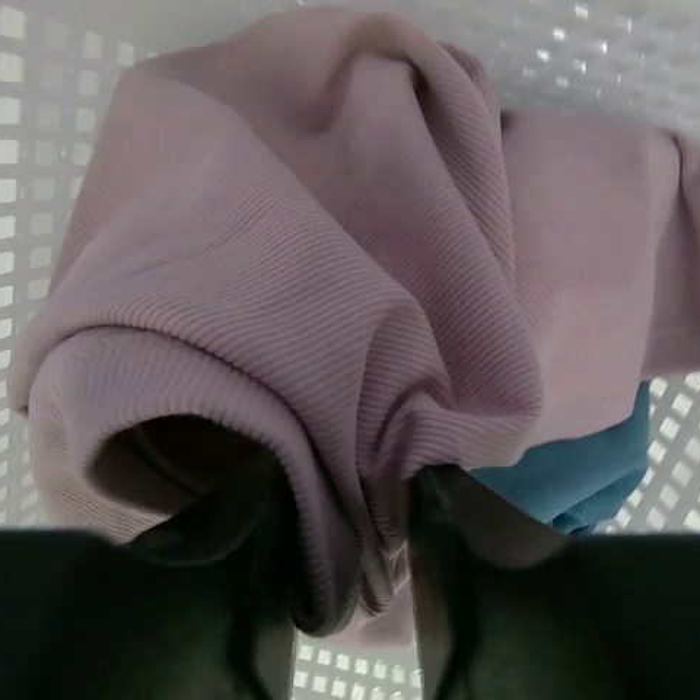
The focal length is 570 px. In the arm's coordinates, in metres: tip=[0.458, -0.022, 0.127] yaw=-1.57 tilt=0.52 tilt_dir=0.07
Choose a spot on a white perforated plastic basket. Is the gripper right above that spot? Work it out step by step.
White perforated plastic basket: at (8, 79)
Going straight down, the gripper lands at: (360, 428)
Gap right in the picture ≈ -0.093 m
Gap up in the picture ≈ 0.084 m
Picture right, in the arm's axes = (cos(yaw), sin(yaw)) = (cos(-1.57), sin(-1.57)) = (0.001, -1.000)
Picture up, in the arm's axes = (-sin(yaw), cos(yaw)) = (1.000, 0.001)
Move = gap right * picture right + gap up * picture up = -0.093 * (0.001, -1.000) + 0.084 * (1.000, 0.001) = (0.084, 0.093) m
New position = tip + move = (0.458, -0.022) + (0.084, 0.093) = (0.542, 0.071) m
Length of the move = sqrt(0.084^2 + 0.093^2) = 0.125 m
Lined up (within 0.02 m)? 0.125 >= 0.02, so no
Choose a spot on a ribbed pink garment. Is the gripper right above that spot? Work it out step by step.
Ribbed pink garment: at (352, 263)
Going straight down, the gripper lands at: (360, 428)
Gap right in the picture ≈ -0.002 m
Gap up in the picture ≈ 0.048 m
Picture right, in the arm's axes = (cos(yaw), sin(yaw)) = (cos(-1.57), sin(-1.57)) = (0.001, -1.000)
Picture up, in the arm's axes = (-sin(yaw), cos(yaw)) = (1.000, 0.001)
Move = gap right * picture right + gap up * picture up = -0.002 * (0.001, -1.000) + 0.048 * (1.000, 0.001) = (0.048, 0.002) m
New position = tip + move = (0.458, -0.022) + (0.048, 0.002) = (0.506, -0.020) m
Length of the move = sqrt(0.048^2 + 0.002^2) = 0.048 m
Lined up (within 0.02 m)? 0.048 >= 0.02, so no
